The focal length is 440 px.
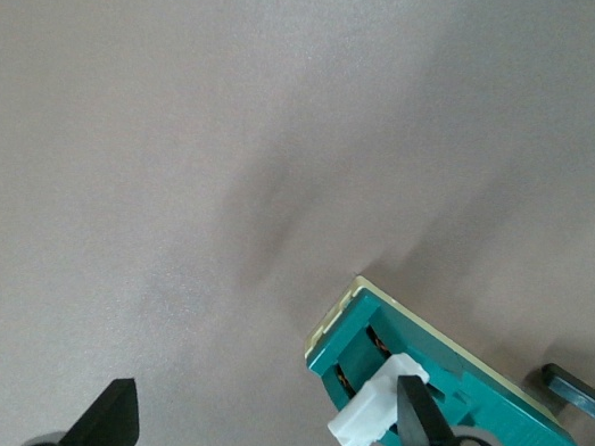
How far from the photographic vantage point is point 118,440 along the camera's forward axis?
0.133m

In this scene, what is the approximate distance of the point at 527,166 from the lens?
197mm

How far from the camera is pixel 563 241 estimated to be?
0.203 meters

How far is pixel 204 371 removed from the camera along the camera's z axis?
22.2 cm

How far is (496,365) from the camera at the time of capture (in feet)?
0.710

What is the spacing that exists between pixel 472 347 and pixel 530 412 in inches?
1.42

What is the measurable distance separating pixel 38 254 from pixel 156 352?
0.075 meters

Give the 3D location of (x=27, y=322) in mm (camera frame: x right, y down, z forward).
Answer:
(-136, 50, 220)

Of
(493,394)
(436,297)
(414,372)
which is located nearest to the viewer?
(414,372)

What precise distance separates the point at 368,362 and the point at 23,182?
17.8cm

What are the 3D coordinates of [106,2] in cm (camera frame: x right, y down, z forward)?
(-8.3, -9.6, 19.0)

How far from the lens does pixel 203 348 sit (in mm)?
220

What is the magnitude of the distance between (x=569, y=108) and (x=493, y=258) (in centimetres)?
7.4

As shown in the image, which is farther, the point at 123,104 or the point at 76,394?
the point at 76,394

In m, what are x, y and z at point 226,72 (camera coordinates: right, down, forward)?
(-0.031, -0.066, 0.194)

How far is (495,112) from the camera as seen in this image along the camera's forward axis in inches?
7.59

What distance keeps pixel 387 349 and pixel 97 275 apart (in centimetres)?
14.2

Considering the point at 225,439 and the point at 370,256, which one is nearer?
the point at 370,256

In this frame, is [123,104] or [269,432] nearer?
[123,104]

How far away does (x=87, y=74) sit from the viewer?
0.643 feet

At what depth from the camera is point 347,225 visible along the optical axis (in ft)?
0.672

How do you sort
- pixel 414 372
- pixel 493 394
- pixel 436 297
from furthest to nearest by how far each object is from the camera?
pixel 436 297 → pixel 493 394 → pixel 414 372

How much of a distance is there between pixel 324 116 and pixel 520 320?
0.443 feet
